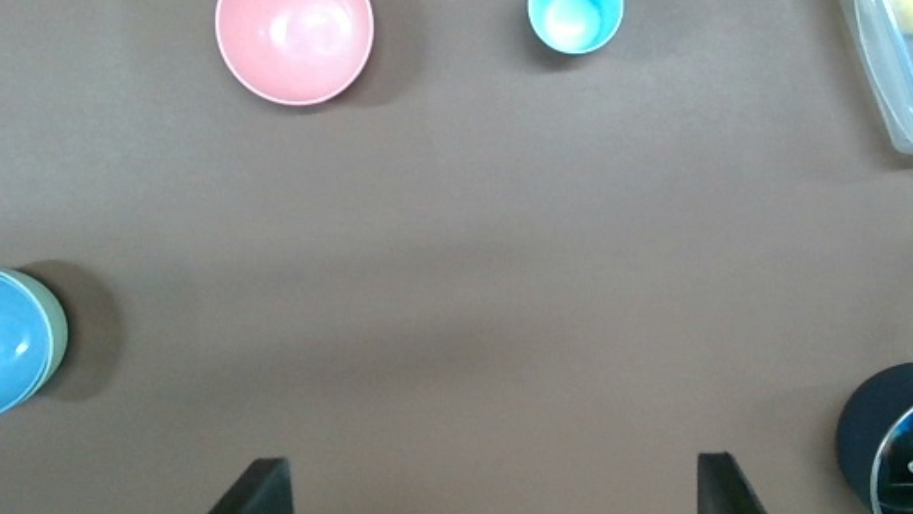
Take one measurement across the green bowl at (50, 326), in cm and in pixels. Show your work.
Physical size ~ 11.7 cm
Edge pixels: (19, 273), (19, 404)
Size in the image = 404 - 273 = 131 px
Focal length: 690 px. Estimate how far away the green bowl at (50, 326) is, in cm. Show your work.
Depth = focal length * physical size / size in the image = 690 * 11.7 / 131 = 61.6 cm
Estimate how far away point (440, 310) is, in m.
0.659
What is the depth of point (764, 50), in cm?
63.0
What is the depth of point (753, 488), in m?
0.679
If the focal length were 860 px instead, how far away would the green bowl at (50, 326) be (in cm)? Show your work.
Depth = focal length * physical size / size in the image = 860 * 11.7 / 131 = 76.8 cm
